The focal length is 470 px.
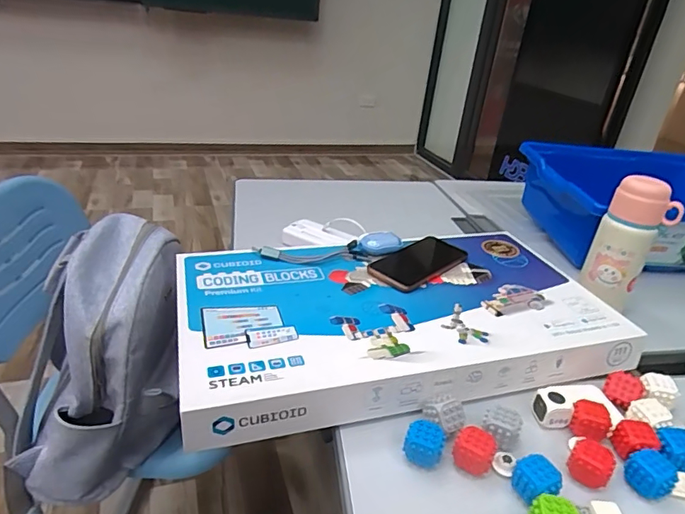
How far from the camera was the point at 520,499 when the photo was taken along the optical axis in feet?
1.439

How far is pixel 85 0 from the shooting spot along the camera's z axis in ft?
7.685

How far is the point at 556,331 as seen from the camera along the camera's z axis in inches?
22.99

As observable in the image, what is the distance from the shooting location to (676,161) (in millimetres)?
1026

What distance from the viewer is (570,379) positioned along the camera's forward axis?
1.900 ft

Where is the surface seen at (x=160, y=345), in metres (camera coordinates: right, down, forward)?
(-0.268, 0.130, 0.702)

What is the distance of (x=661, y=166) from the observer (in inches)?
40.68

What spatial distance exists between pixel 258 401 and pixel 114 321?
254 millimetres

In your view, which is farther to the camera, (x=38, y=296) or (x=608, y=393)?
(x=38, y=296)

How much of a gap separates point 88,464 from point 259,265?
354 millimetres

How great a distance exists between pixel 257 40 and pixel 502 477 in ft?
8.894

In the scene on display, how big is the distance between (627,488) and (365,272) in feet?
1.248

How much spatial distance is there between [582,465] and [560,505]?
0.214 ft

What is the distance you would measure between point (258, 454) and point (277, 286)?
74.2cm

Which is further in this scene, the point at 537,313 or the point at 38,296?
the point at 38,296

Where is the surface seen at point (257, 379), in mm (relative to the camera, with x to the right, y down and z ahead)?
(-83, 120, 467)

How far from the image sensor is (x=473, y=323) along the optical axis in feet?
1.916

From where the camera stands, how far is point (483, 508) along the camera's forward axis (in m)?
0.435

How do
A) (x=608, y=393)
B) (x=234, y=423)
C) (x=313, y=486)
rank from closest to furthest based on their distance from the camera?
(x=234, y=423), (x=608, y=393), (x=313, y=486)

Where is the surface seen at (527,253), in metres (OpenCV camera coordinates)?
(0.302, -0.006, 0.773)

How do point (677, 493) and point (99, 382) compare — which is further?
point (99, 382)

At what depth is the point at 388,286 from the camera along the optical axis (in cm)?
64.5

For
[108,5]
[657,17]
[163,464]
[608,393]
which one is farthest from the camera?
[108,5]
